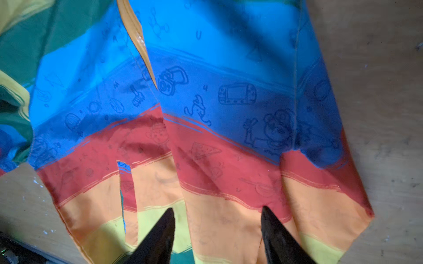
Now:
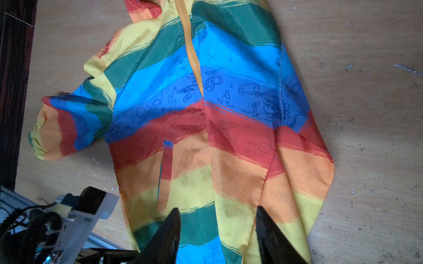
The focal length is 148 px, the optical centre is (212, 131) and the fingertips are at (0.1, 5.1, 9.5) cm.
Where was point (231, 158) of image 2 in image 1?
[213, 203]
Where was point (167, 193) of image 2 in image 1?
[135, 225]
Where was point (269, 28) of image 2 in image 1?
out of view
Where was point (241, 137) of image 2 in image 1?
[227, 170]
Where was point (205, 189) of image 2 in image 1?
[181, 230]
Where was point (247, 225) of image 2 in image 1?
out of view
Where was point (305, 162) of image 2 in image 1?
[324, 203]
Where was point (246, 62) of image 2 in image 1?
[230, 39]
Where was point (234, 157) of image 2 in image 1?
[219, 199]
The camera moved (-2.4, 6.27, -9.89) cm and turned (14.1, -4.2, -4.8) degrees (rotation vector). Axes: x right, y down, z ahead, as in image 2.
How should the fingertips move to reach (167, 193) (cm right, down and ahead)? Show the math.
In image 1: (135, 225)
Lens distortion: small
Without the rotation = (135, 225) rotated by (-14.1, 4.2, 4.8) degrees = (123, 273)
Disparity in y = 273 - 193 = 80 px
Pixels from centre = 273 - 131 = 142 px
Depth = (focal length * move down - pixels from centre * move ahead) / disparity = (148 * 6.27 - 142 * (-9.89)) / 80 = (927.96 - (-1404.38)) / 80 = 2332.34 / 80 = 29.2 cm
Right of the camera ~ -8.9 cm
Down from the camera ~ 11.4 cm
Offset = (right, down, depth) - fingertips = (-8.9, 11.4, 29.2) - (0.1, 5.1, 9.5) = (-9.0, 6.3, 19.7) cm
Would closing now pinch that exact spot? no
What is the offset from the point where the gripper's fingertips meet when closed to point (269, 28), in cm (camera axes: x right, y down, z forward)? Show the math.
In image 1: out of view, so can't triangulate
Depth ~ 22.5 cm
Right of the camera ~ 8.6 cm
Down from the camera ~ -14.5 cm
Offset = (right, down, depth) - fingertips = (8.6, -14.5, 22.5) - (0.1, 5.1, 9.5) = (8.5, -19.6, 13.0) cm
Would closing now pinch that exact spot? no
